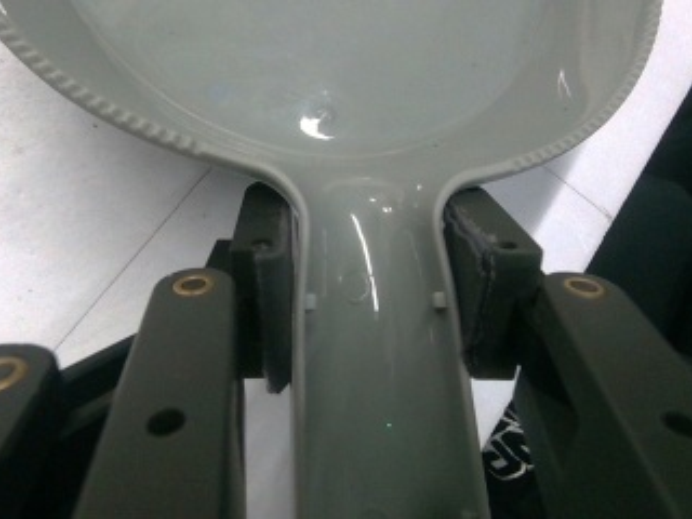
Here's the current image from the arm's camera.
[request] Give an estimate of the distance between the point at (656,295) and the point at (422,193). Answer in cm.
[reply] 19.1 centimeters
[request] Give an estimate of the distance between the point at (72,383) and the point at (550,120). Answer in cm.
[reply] 11.5 centimeters
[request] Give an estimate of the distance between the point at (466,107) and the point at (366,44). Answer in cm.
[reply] 3.2 centimeters
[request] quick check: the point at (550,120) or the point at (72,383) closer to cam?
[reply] The point at (72,383) is closer.
